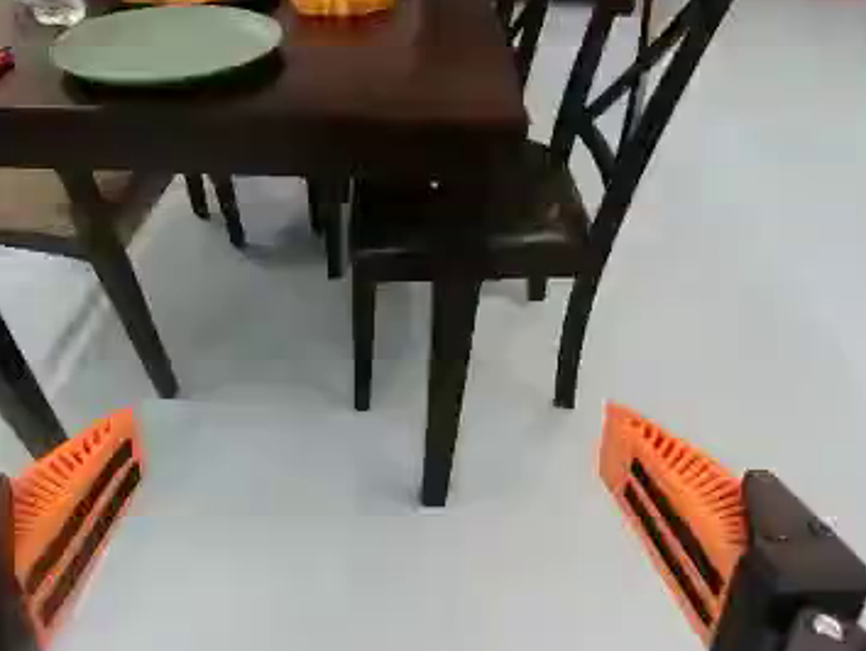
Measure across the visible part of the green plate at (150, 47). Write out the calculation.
Real size ≈ 23.9 cm
Edge pixels: (50, 56), (279, 37)
Size in pixels = √((279 − 50)² + (56 − 37)²) = 230 px
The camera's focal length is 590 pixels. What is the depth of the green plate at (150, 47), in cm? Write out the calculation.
Depth = focal length × real size ÷ size in pixels = 590 × 23.9 ÷ 230 = 61.3 cm
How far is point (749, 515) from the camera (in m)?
0.122
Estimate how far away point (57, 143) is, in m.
0.574
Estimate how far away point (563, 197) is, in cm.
99.6
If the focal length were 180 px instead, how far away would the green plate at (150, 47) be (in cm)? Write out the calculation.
Depth = focal length × real size ÷ size in pixels = 180 × 23.9 ÷ 230 = 18.7 cm
